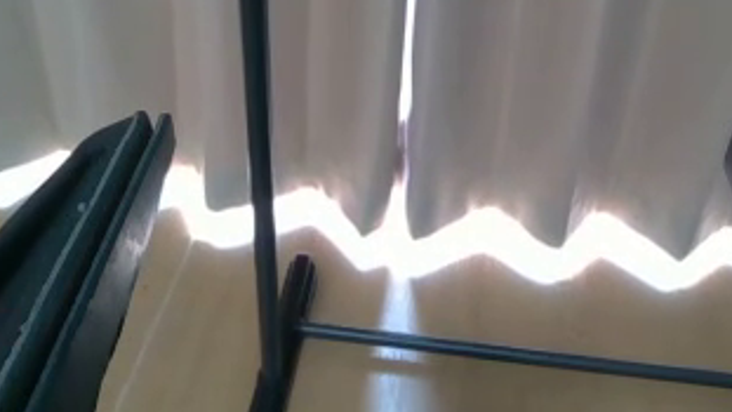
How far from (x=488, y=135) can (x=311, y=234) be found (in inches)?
11.45

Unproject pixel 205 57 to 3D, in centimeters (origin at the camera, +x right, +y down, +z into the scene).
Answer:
(-20.1, -18.8, 95.6)

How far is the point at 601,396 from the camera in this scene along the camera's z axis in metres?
0.896

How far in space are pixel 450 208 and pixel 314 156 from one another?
0.660 feet

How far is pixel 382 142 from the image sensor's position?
101.3cm

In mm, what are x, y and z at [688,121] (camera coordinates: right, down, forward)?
(394, -104, 910)

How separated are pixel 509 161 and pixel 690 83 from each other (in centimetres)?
24.0

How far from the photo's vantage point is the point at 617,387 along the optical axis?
2.965 feet

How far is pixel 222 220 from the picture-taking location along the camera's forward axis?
1086mm

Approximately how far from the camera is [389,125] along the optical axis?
995 millimetres

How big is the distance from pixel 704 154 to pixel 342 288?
0.492 m

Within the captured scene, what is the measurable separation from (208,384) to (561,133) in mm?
526

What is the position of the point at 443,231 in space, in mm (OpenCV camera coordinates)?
(109, 35, 1073)

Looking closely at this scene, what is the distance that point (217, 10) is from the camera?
0.906m

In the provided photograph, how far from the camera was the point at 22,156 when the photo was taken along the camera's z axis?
1126 mm

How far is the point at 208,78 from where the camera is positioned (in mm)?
972

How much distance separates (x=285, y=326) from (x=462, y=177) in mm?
304

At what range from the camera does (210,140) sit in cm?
102.9
